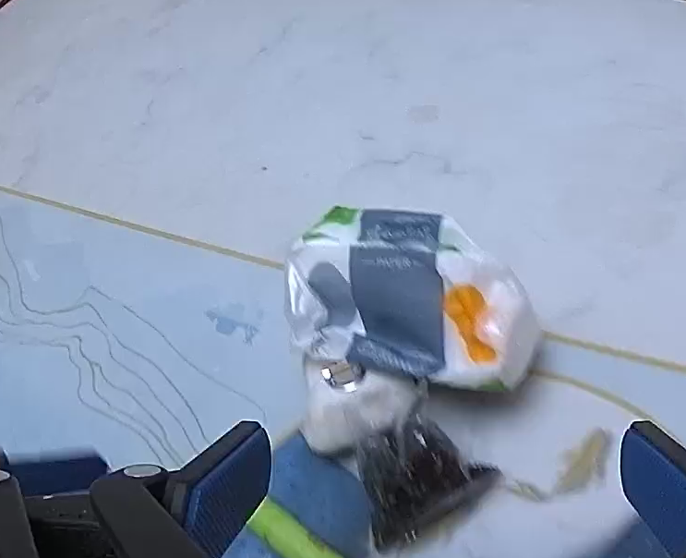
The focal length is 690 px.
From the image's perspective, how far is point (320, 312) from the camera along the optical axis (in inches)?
12.29

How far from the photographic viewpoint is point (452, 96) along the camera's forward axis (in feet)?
1.404

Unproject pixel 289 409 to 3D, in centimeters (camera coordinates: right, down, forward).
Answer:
(-2.7, 6.3, 33.1)

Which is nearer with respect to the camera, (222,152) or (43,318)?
(43,318)

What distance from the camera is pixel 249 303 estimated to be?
0.372m

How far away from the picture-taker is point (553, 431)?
0.292 metres

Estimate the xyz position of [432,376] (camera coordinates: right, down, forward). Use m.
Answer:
(0.036, 0.040, 0.278)

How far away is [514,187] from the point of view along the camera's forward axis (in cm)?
37.5

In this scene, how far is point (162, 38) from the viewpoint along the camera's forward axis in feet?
1.816

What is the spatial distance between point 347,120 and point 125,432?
0.235 m

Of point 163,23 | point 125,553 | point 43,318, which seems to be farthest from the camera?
point 163,23

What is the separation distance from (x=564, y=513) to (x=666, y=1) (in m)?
0.379

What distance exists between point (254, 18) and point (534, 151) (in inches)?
10.83

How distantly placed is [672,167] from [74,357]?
361mm

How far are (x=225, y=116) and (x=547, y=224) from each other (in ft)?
0.779

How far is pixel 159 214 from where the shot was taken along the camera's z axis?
0.429 metres

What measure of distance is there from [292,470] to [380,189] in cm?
16.9

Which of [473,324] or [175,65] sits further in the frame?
[175,65]

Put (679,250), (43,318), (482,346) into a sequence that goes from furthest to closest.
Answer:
1. (43,318)
2. (679,250)
3. (482,346)

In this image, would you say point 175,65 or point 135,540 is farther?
point 175,65

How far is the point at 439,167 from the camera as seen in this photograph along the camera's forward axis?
396 millimetres

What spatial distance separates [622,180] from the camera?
36.0cm

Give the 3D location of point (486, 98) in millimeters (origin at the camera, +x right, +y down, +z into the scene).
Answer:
(89, -114, 420)
